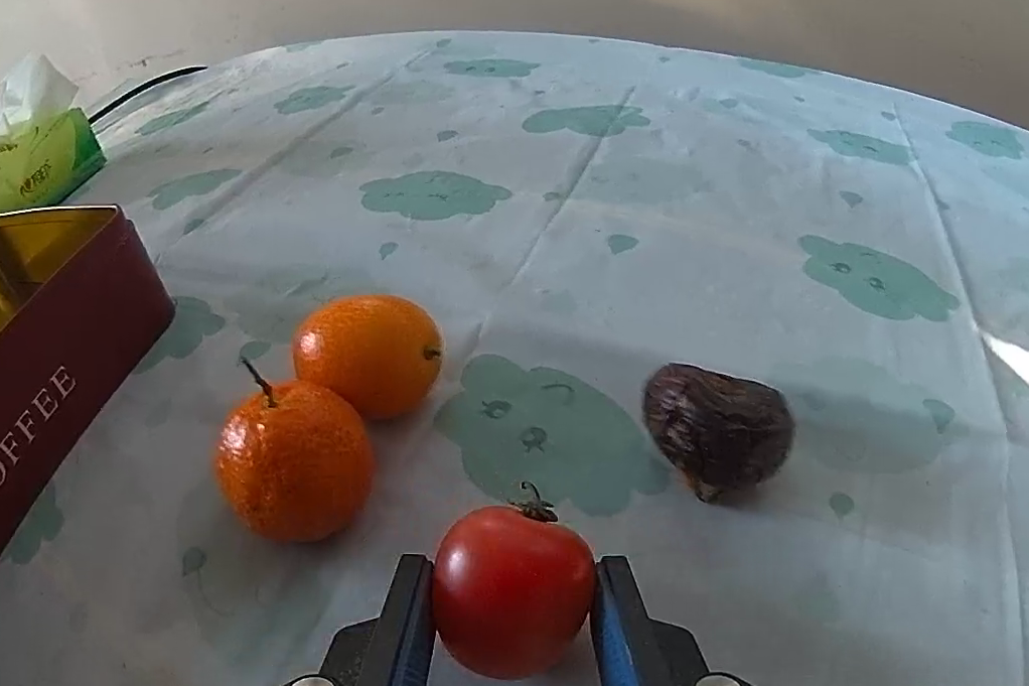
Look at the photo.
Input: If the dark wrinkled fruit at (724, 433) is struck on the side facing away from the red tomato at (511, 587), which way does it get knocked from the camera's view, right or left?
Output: Left
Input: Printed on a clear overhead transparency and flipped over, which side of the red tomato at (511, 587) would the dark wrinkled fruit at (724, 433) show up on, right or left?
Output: Left
